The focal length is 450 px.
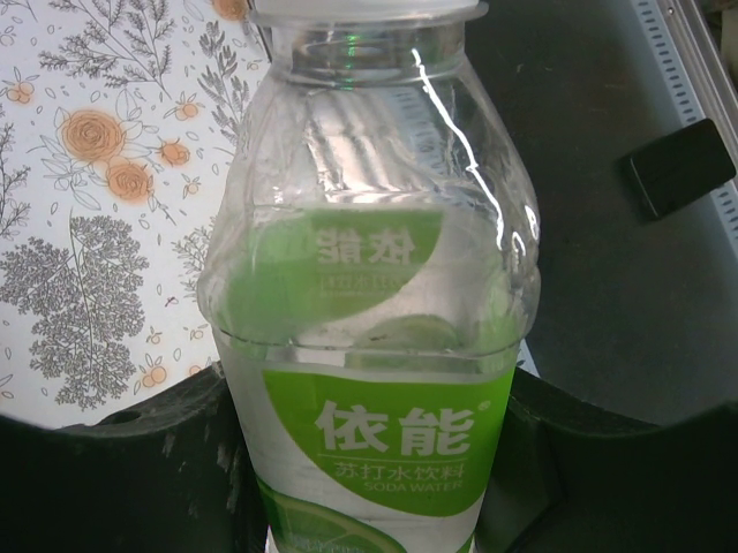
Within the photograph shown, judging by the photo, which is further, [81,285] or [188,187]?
[188,187]

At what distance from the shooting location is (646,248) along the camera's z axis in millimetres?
490

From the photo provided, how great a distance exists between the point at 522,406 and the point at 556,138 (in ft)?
1.512

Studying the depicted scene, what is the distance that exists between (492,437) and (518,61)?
489 mm

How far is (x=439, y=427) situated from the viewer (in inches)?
2.83

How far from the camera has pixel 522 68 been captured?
1.553 ft

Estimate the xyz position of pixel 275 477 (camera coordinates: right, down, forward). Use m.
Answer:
(-0.017, 0.039, 0.087)

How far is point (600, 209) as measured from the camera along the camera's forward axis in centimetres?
47.6

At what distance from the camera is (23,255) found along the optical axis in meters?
0.297

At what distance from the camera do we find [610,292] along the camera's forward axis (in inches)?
18.20

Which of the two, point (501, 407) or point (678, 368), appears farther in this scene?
point (678, 368)

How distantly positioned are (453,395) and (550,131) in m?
0.474

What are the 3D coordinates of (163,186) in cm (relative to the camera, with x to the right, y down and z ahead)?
(-15.0, -6.8, 33.4)

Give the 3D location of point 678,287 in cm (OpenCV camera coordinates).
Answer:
(34.9, 1.1, 49.7)

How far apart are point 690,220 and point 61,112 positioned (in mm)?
632

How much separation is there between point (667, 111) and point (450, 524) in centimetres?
62.1

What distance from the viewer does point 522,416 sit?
3.00 inches

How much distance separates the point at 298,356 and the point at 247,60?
0.371 m

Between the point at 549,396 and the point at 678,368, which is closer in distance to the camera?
the point at 549,396

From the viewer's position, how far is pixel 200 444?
73 millimetres

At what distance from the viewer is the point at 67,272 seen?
304 mm

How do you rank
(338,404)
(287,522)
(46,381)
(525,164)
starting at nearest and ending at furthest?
(338,404) → (287,522) → (46,381) → (525,164)

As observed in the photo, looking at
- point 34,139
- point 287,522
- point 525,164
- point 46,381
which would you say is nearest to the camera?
point 287,522
